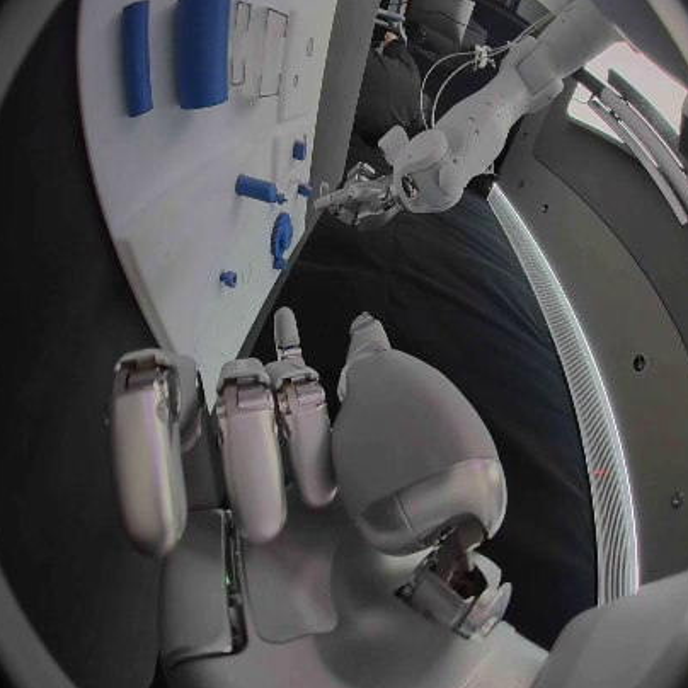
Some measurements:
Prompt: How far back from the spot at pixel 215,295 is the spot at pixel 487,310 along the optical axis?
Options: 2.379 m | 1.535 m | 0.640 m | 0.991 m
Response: 0.991 m

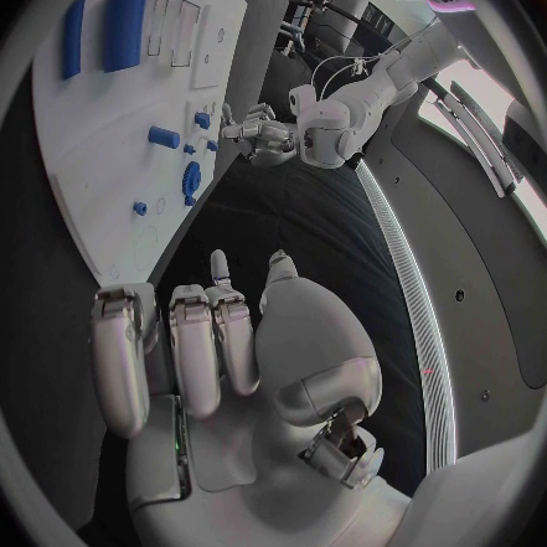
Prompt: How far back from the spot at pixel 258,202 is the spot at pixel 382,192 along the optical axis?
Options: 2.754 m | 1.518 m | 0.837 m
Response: 0.837 m

